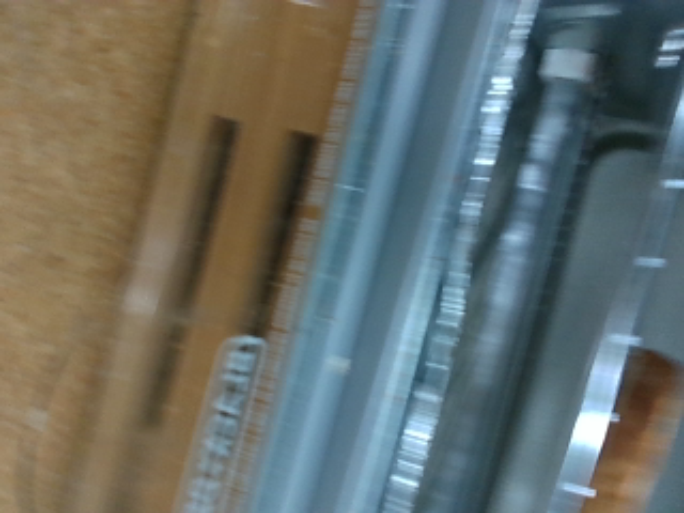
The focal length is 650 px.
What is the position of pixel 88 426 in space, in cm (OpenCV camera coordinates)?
(-7.5, 4.9, 18.7)

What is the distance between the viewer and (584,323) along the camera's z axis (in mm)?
359

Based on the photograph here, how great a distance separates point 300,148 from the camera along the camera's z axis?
0.553 feet

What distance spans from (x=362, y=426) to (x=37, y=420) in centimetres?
8.6

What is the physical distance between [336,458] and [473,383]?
11.7 centimetres

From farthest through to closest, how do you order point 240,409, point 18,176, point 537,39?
point 537,39, point 240,409, point 18,176

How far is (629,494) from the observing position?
15.9cm

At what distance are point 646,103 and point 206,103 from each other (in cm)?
21.2

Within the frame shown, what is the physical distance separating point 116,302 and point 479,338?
5.74 inches

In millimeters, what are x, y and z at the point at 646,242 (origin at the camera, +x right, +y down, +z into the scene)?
(66, -2, 147)

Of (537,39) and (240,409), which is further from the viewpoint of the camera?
(537,39)

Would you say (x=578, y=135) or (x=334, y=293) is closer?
(x=334, y=293)

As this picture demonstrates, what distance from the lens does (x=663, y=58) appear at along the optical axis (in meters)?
0.24

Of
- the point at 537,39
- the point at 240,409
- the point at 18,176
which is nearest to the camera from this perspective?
the point at 18,176

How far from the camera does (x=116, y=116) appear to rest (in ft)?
0.55

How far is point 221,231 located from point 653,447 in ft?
0.40

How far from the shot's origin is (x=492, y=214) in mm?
261

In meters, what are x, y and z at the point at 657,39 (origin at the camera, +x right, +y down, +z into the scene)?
(0.107, -0.075, 0.231)

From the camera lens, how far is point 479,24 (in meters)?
0.16

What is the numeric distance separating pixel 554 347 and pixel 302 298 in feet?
0.77

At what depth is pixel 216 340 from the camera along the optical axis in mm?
175

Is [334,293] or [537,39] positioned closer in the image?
[334,293]

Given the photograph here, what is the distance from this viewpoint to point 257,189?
0.17m
